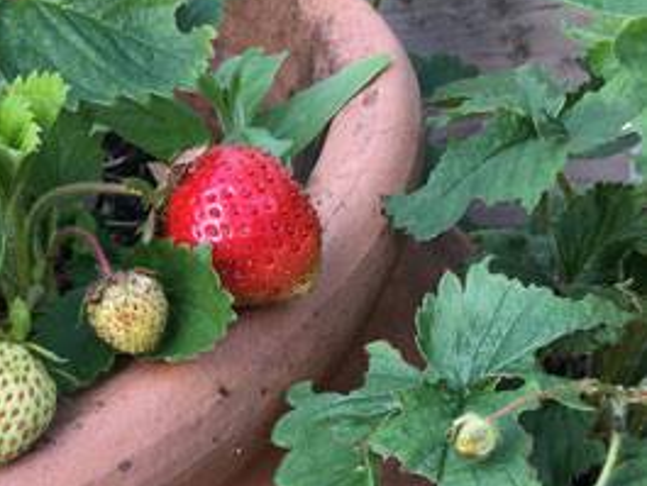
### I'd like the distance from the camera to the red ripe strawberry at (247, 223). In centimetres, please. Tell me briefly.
The red ripe strawberry at (247, 223) lies at roughly 48.1 centimetres from the camera.

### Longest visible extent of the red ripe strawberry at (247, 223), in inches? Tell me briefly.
The estimate for the length of the red ripe strawberry at (247, 223) is 1.4 inches.

